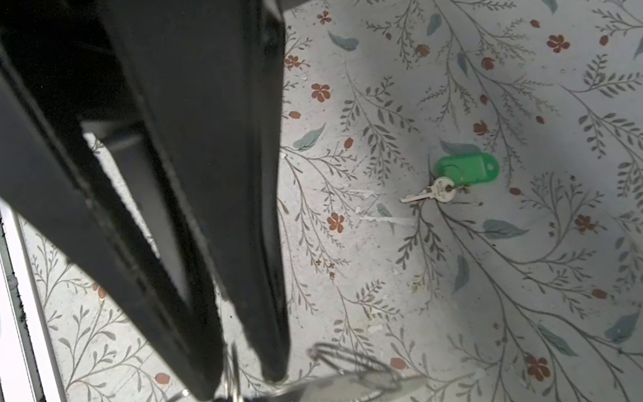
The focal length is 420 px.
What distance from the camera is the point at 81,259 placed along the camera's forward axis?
2.76 inches

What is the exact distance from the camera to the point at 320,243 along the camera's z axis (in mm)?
329

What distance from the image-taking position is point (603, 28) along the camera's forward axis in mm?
398

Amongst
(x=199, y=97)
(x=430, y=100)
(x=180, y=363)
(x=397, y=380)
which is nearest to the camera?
(x=199, y=97)

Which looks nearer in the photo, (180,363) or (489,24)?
(180,363)

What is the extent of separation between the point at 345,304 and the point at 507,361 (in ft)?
0.377

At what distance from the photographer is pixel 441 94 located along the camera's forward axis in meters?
0.369

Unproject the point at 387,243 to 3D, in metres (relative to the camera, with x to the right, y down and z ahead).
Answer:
(0.046, 0.030, 0.335)

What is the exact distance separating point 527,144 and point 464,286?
0.394 feet

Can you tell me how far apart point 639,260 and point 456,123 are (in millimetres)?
155

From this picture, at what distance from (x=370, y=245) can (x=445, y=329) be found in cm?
7.5

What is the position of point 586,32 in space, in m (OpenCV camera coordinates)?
(0.216, -0.133, 0.396)

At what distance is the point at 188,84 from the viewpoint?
0.059 metres

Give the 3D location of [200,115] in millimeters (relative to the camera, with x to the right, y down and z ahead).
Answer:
(-19, -12, 62)

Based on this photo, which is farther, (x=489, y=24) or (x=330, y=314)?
(x=489, y=24)

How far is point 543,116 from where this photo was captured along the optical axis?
1.227ft

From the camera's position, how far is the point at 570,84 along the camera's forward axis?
38.3 cm

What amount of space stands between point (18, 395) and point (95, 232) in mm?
308

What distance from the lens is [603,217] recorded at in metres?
0.360

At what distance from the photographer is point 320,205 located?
33.6cm

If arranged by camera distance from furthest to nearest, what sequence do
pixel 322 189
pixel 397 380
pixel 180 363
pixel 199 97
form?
pixel 322 189, pixel 397 380, pixel 180 363, pixel 199 97

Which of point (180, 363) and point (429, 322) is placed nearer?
point (180, 363)

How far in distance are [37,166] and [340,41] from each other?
339 mm
